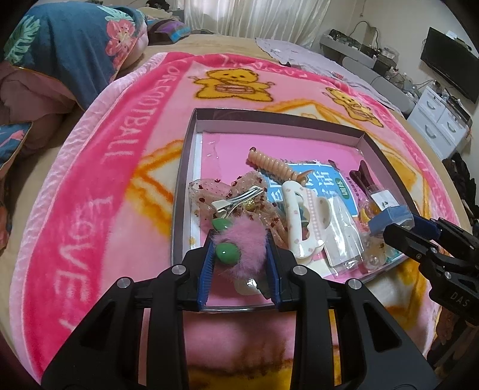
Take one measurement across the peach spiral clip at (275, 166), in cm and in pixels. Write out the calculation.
Actual span ≈ 7.4 cm
Edges: (247, 156), (308, 179)
Span in the image = √((308 - 247)² + (179 - 156)²) = 65 px
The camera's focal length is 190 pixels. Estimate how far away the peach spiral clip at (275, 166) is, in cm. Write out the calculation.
Distance from the camera = focal length · actual span / span in the image = 190 · 7.4 / 65 = 21.6 cm
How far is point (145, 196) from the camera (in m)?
0.178
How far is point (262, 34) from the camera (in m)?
1.822
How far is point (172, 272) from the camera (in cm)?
7.5
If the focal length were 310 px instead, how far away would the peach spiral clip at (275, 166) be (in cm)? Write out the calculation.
Distance from the camera = focal length · actual span / span in the image = 310 · 7.4 / 65 = 35.3 cm
